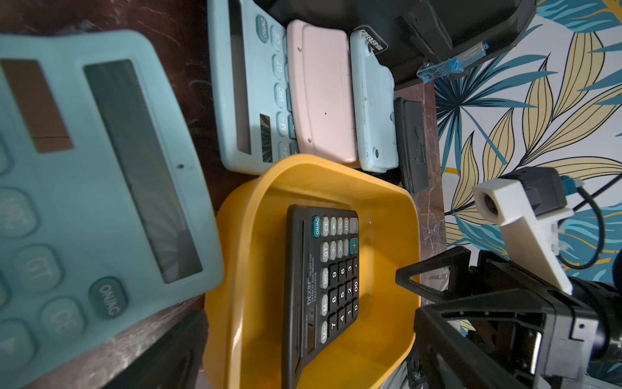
1. lateral/vertical alignment correction for the teal calculator at x=111, y=245
Left by 8.9 cm and up by 2.5 cm
2. whats the distance gripper tips -> the pale blue calculator at x=245, y=34
16.9 cm
3. How far forward until the jaws are level with the teal calculator at x=111, y=245?
1.5 cm
